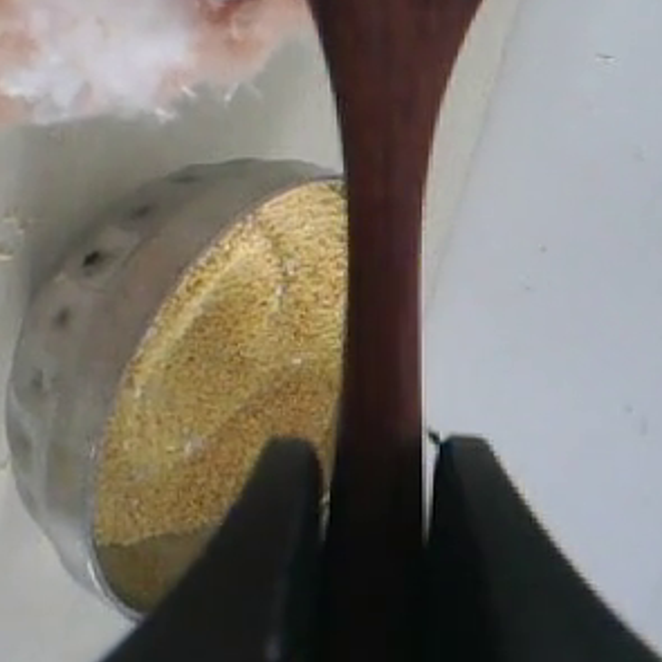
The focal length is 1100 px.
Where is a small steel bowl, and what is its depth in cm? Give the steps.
Position in the image: (95, 310)
Edges: (51, 539), (218, 164)
Apparent size = sqrt((218 - 51)**2 + (539 - 164)**2) = 411 px
Physical size ~ 10.9 cm
Depth = focal length * physical size / apparent size = 1100 * 10.9 / 411 = 29.2 cm
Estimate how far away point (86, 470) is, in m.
0.268
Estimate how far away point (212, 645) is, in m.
0.078
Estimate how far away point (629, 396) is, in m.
0.494
